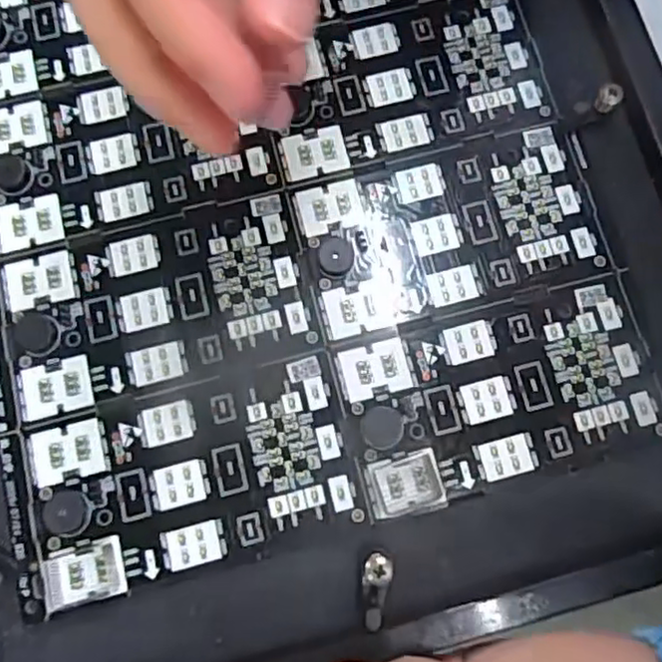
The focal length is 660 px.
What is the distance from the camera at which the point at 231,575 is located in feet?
0.667

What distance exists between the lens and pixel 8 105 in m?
0.228

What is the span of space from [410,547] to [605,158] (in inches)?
5.69

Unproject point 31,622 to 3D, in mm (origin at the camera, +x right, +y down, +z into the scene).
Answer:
(-88, 85, 203)

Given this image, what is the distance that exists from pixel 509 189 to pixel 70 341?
0.155m

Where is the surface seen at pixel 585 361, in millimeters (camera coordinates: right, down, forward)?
(82, 9, 211)

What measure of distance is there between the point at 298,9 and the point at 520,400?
138 millimetres

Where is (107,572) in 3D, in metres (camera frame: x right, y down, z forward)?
(-0.067, 0.072, 0.205)

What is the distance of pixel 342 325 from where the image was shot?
21.4 centimetres

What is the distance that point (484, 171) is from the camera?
22.2 centimetres

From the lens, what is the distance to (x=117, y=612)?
0.203 metres

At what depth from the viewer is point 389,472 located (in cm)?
20.8

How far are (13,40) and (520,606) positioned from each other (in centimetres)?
25.3

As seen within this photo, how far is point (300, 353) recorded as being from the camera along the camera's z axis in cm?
21.3

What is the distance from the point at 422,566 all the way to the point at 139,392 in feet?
0.336

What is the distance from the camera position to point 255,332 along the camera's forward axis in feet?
0.703

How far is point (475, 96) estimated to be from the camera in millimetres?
226

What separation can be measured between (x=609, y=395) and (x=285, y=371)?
0.341ft
